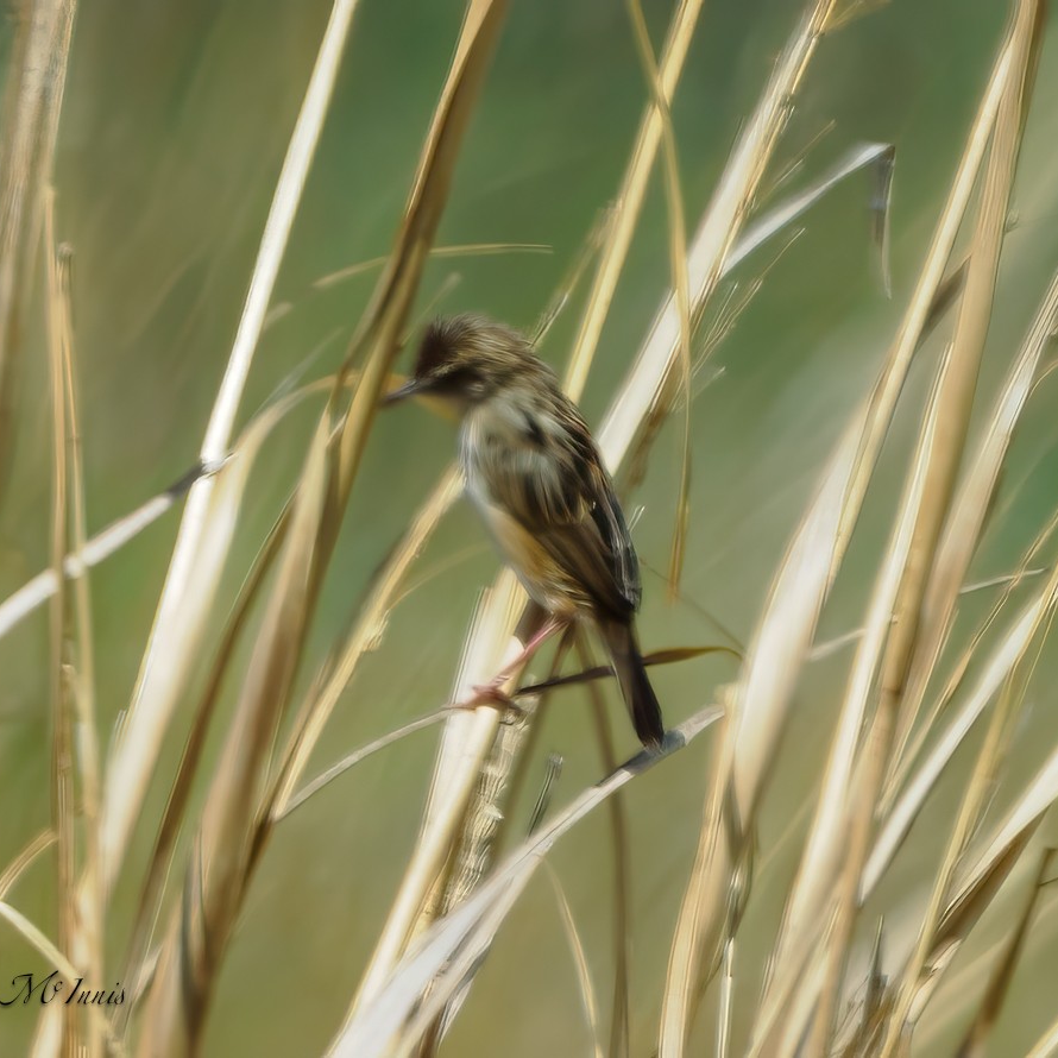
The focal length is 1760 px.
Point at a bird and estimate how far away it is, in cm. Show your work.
Pixel: (541, 491)
Edge pixels: (452, 317), (660, 741)
Span in the image = sqrt((660 - 452)^2 + (741 - 317)^2) = 472 px
Actual span ≈ 10.0 cm
Distance = focal length * actual span / span in the image = 1760 * 10.0 / 472 = 37.3 cm
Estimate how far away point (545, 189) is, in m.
0.441
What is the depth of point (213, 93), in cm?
42.1
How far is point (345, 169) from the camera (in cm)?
42.9
